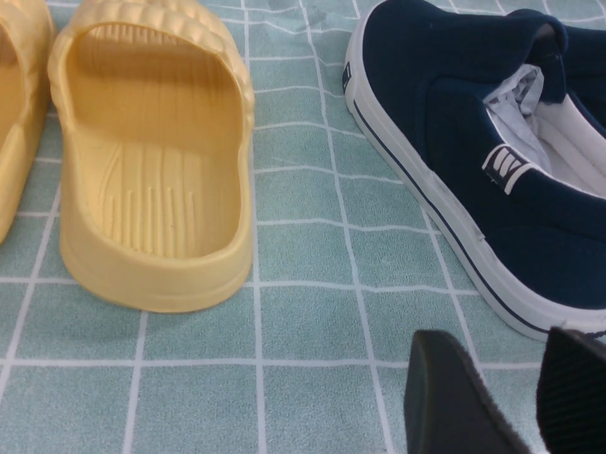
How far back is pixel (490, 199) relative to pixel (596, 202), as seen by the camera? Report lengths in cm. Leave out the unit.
4.1
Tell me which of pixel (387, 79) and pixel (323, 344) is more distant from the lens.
pixel (387, 79)
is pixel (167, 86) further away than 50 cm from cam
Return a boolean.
false
